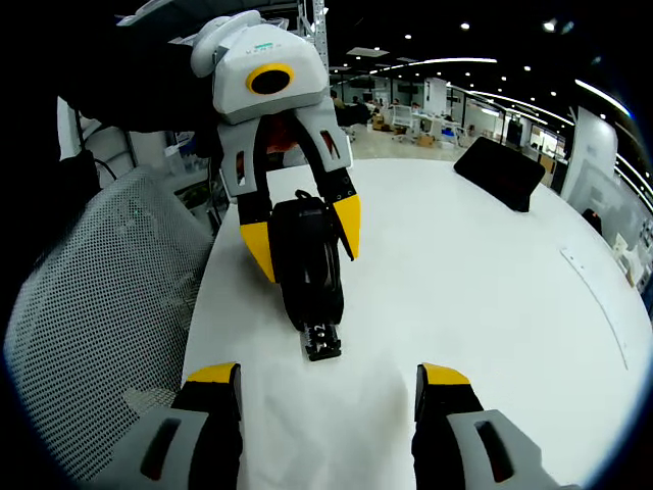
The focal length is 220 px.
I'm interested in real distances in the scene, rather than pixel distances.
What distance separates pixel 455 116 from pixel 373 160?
5.908 metres

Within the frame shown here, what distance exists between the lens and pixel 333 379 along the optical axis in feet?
0.452

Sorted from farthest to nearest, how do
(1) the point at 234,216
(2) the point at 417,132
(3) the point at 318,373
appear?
(2) the point at 417,132
(1) the point at 234,216
(3) the point at 318,373

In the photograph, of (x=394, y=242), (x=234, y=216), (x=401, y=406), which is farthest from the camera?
(x=234, y=216)

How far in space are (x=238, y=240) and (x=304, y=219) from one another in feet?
0.602

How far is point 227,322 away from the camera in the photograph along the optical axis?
0.176 meters

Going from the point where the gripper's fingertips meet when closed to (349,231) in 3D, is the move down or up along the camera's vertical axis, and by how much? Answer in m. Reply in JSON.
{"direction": "up", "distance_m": 0.082}

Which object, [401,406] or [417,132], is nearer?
[401,406]

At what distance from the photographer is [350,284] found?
21.0 cm

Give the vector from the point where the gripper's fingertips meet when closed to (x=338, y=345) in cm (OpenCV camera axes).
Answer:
(0.3, 0.0, 2.0)

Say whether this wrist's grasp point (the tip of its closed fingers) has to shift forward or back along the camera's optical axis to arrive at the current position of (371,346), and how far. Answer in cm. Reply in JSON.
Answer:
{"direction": "forward", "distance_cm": 3.1}

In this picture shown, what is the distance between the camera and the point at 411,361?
140 mm

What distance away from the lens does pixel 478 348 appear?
0.135 meters

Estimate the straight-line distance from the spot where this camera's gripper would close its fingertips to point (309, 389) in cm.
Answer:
3.5

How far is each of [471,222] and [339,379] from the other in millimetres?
291

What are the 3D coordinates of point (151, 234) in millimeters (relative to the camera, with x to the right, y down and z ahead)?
(-212, -29, 194)

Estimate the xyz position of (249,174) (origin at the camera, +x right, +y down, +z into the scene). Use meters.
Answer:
(-0.056, -0.060, 0.137)

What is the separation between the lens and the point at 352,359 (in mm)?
149

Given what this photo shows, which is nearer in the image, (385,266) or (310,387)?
(310,387)

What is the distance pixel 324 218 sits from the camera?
0.454 feet

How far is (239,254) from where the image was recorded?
25.6cm

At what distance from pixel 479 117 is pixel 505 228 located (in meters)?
6.073

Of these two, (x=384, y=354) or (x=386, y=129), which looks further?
(x=386, y=129)

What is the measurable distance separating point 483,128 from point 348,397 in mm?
6341

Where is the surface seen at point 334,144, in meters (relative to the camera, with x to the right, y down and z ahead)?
(0.004, -0.081, 0.139)

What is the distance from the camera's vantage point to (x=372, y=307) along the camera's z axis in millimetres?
185

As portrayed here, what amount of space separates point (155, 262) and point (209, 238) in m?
0.117
